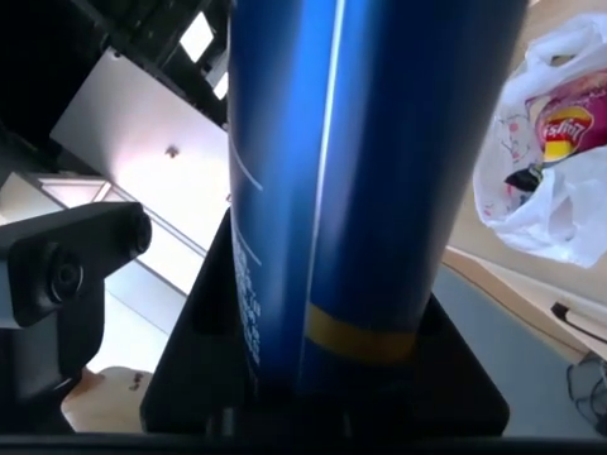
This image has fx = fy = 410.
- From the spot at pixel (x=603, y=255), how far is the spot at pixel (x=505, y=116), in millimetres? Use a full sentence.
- The spot at pixel (x=603, y=255) and the spot at pixel (x=505, y=116) are 262 millimetres apart.
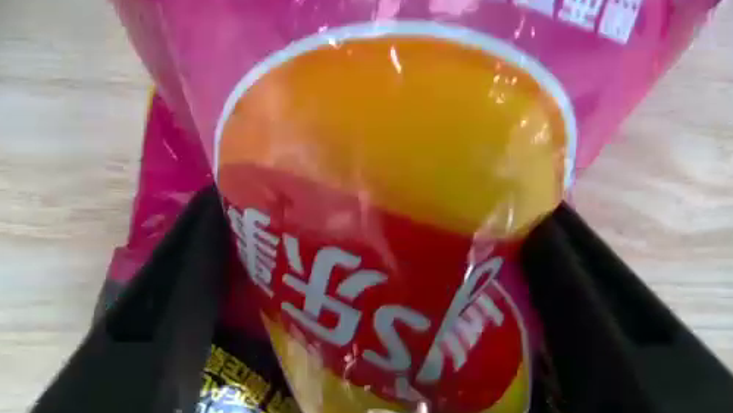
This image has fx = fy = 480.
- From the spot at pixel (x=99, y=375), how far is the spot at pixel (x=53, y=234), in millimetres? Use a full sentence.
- The spot at pixel (x=99, y=375) and the spot at pixel (x=53, y=234) are 84 millimetres apart.
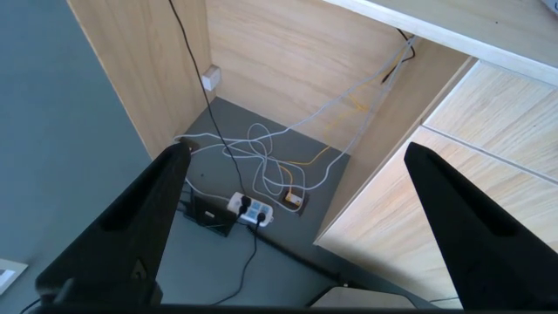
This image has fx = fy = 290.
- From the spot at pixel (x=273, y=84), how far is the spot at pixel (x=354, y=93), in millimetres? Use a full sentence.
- The spot at pixel (x=273, y=84) and the spot at pixel (x=354, y=93) are 316 millimetres apart.
